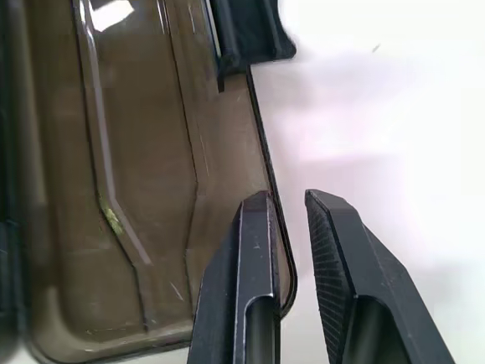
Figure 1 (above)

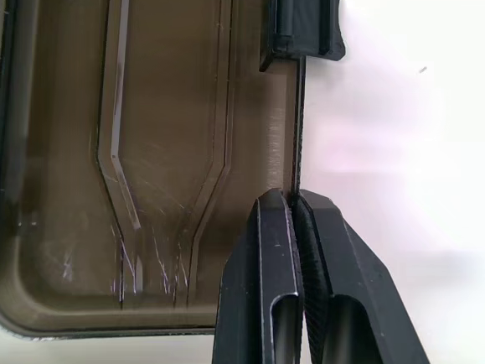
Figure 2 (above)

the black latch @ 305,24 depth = 9.9 centimetres.
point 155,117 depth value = 10.0 centimetres.
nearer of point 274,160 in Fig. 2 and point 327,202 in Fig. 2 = Point 327,202 in Fig. 2.
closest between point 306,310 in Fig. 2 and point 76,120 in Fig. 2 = Point 306,310 in Fig. 2.
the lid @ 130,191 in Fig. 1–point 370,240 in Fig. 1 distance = 7.4 centimetres.
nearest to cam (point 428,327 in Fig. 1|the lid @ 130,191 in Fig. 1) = Point 428,327 in Fig. 1.
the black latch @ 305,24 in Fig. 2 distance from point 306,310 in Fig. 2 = 8.1 centimetres.
